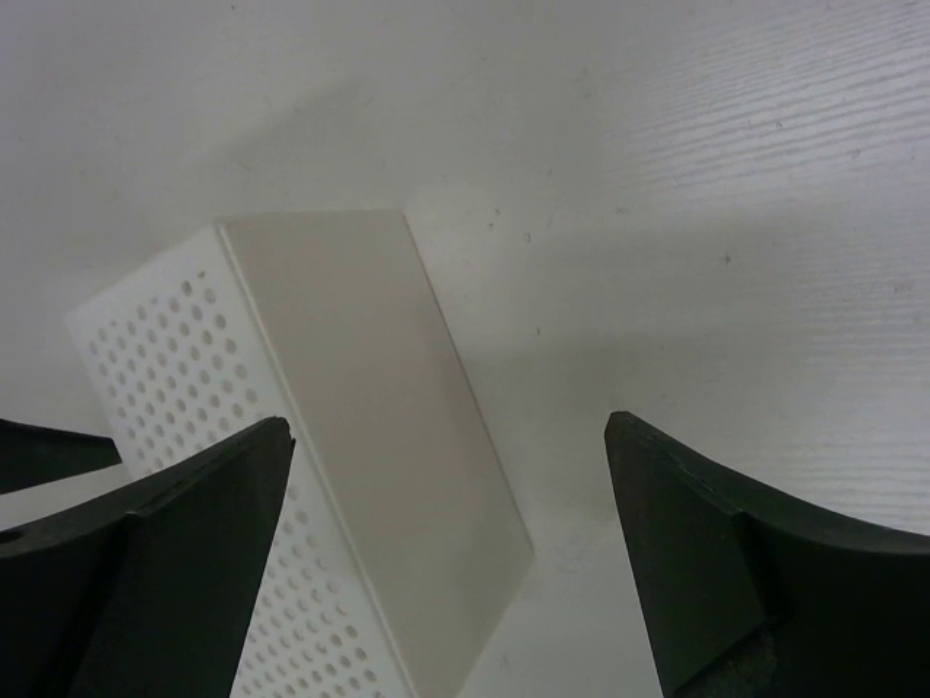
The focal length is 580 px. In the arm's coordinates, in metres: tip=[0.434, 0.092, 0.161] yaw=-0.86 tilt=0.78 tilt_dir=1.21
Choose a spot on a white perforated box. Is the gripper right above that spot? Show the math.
White perforated box: pixel (301, 319)
Where the gripper would land: (581, 340)
Error right in the image ≈ -0.077 m
Error up in the image ≈ 0.020 m
Image right, in the arm's axes = (cos(yaw), sin(yaw)) = (cos(-0.86), sin(-0.86)) = (0.652, -0.758)
Image up, in the arm's axes = (-sin(yaw), cos(yaw)) = (0.758, 0.652)
Move = error right × image right + error up × image up = -0.077 × (0.652, -0.758) + 0.020 × (0.758, 0.652) = (-0.035, 0.071) m
Goal = tip + move = (0.434, 0.092) + (-0.035, 0.071) = (0.399, 0.163) m
Distance to move = √((-0.035)² + 0.071²) = 0.079 m
Lined up (within 0.02 m)? 0.079 ≥ 0.02, so no
